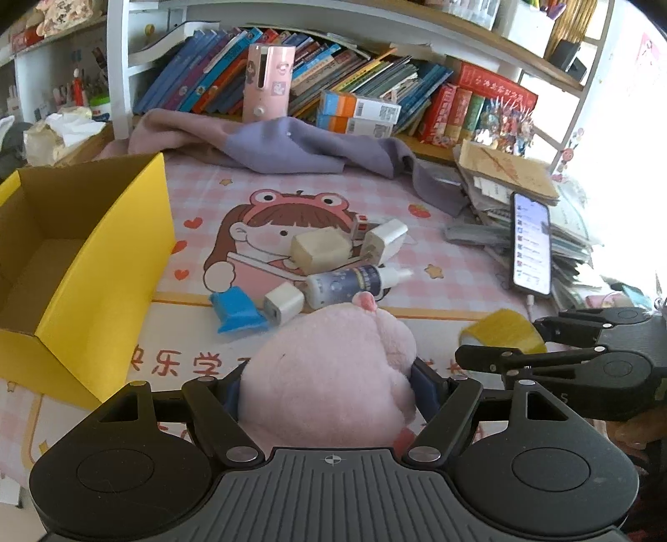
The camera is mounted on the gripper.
How much is the distance from the point at 340,283 to the point at 483,349 (inches)? Digits only. 5.7
The point at 567,394 and the point at 569,372: distance (inches)? Digits only. 0.6
i need the depth for the point at 569,372
[inches] Digits only. 4.9
Tell me the distance from the viewpoint to the point at 340,283. [inches] Digits only. 11.5
What's the range from the camera to the point at 567,394 (inches)? Digits only. 4.5
